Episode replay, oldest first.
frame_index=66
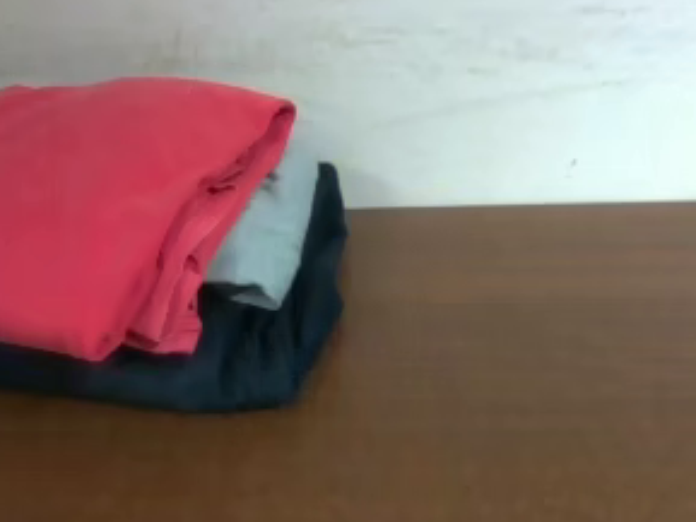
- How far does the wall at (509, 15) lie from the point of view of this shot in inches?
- about 22 inches
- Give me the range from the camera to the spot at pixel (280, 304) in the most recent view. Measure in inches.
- about 16 inches
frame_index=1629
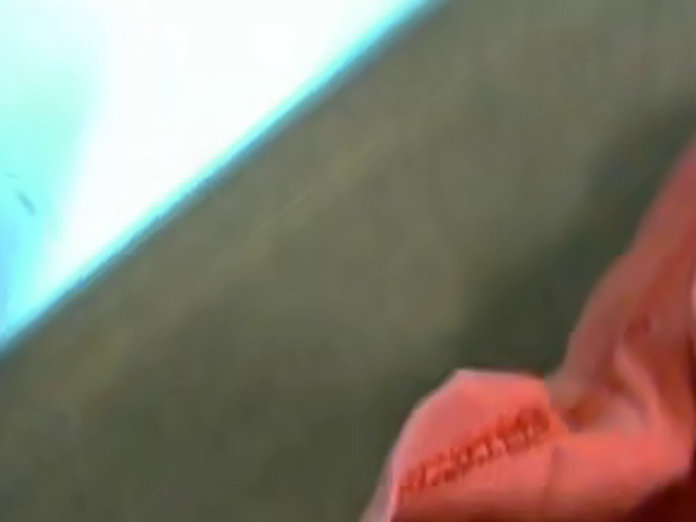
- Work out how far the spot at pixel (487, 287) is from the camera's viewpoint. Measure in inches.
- about 7 inches
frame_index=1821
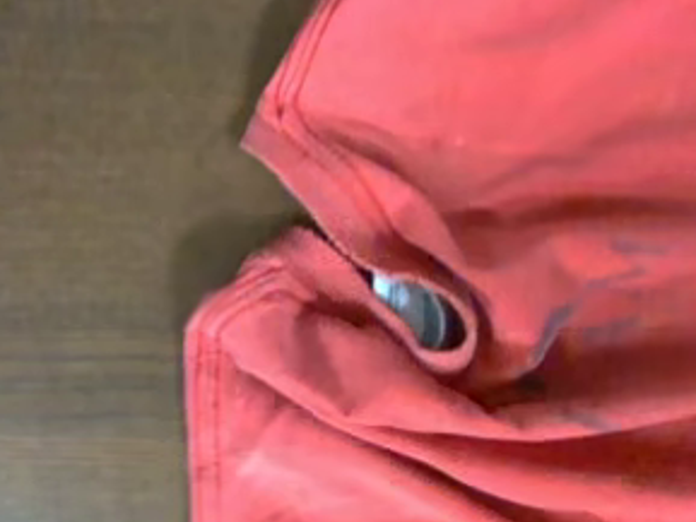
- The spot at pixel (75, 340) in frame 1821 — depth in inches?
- about 11 inches
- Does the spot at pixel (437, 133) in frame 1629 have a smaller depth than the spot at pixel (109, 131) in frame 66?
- yes
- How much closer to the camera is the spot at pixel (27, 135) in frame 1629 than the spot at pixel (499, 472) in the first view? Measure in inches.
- 8 inches
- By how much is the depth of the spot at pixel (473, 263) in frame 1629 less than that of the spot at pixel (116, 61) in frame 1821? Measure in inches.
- 4 inches
